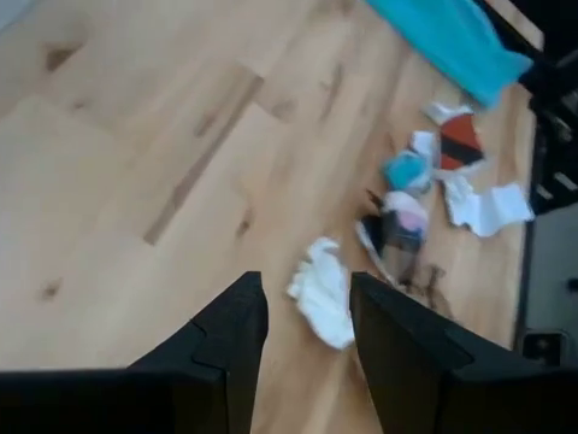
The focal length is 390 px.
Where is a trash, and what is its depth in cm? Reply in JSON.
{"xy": [317, 288], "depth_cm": 30.2}
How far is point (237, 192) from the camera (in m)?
0.325
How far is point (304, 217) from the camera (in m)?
0.347
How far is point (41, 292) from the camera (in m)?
0.242
